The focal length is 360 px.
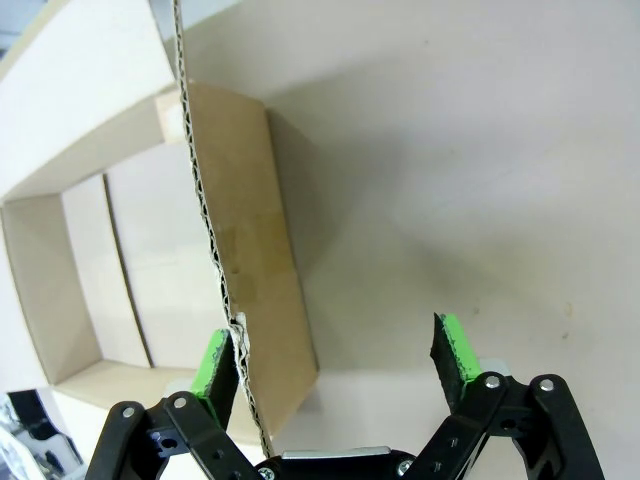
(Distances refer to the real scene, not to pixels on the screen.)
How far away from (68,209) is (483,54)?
0.510m

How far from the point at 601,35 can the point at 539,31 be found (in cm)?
5.5

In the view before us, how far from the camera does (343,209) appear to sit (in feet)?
0.934

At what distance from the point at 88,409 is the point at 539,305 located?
1.453ft

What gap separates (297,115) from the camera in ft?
0.928

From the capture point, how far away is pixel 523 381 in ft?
0.837

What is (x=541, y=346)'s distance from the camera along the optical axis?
0.246 m

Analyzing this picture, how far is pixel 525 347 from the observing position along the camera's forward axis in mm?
251

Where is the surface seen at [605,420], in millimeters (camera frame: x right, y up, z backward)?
(258, -156, -229)

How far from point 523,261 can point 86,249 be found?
0.488m

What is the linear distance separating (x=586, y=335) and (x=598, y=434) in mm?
113

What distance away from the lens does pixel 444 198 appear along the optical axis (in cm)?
25.5

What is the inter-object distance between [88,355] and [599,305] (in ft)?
1.947

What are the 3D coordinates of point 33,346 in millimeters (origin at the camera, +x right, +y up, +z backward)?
(-373, -128, -356)

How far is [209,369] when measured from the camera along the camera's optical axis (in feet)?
0.383

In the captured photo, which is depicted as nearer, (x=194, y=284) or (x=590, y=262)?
(x=590, y=262)

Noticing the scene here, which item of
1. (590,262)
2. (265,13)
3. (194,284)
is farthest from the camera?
(194,284)

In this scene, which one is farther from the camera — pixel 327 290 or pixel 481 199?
pixel 327 290

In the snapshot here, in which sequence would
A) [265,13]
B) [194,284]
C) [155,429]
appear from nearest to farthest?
[155,429] < [265,13] < [194,284]

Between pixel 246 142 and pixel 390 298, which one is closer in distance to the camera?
pixel 246 142

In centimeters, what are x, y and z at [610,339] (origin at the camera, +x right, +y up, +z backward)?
(23.5, -7.4, -22.2)

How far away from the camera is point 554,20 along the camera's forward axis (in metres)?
0.196

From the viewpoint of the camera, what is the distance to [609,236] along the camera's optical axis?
212mm
